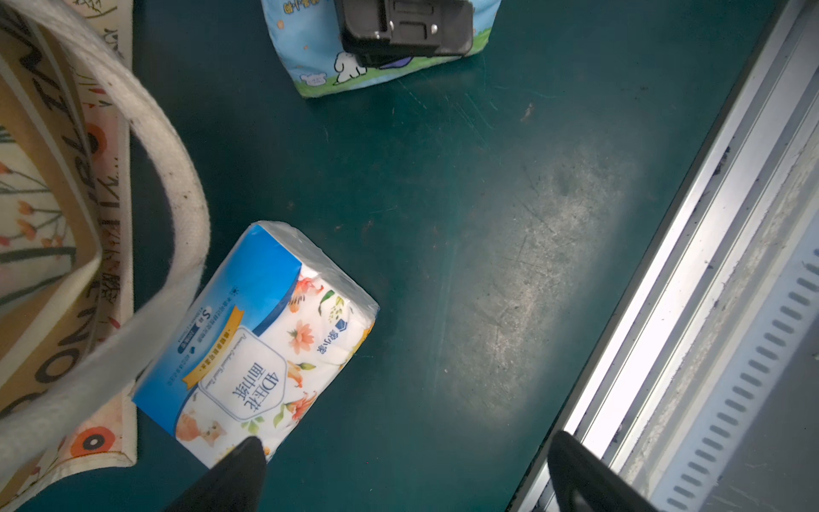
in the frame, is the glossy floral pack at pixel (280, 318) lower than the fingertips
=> No
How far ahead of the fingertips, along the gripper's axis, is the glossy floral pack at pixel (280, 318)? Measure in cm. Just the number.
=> 6.3
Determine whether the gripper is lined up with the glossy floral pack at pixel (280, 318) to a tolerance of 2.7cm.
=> No
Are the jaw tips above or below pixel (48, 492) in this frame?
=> Above
